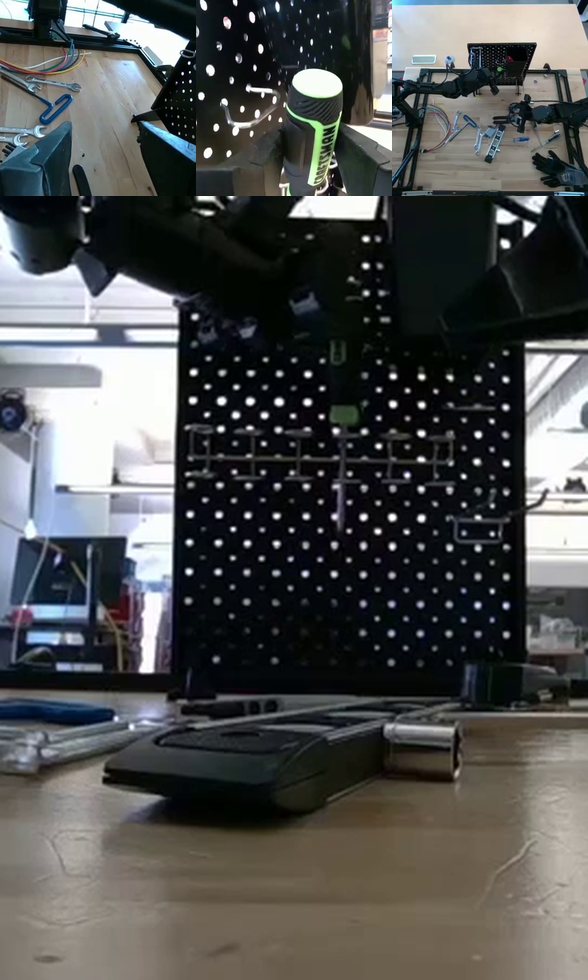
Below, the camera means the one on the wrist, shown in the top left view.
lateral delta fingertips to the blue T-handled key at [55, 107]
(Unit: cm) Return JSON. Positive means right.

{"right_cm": -8.7}

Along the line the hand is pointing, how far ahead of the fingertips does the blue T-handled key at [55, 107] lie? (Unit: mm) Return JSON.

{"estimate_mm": 269}

